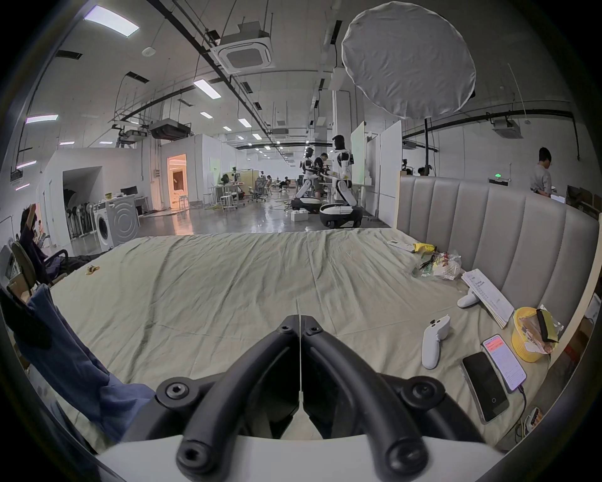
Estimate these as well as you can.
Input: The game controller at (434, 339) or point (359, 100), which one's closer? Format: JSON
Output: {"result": "game controller at (434, 339)"}
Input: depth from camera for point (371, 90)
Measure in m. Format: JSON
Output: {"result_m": 0.84}
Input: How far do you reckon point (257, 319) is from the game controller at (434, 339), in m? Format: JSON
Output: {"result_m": 0.39}
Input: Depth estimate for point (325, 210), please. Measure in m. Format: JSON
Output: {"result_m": 2.94}
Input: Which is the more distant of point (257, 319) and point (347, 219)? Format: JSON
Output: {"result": "point (347, 219)"}
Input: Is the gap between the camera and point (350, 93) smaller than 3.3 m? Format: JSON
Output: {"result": false}
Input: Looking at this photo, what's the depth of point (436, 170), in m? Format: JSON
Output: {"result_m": 5.61}
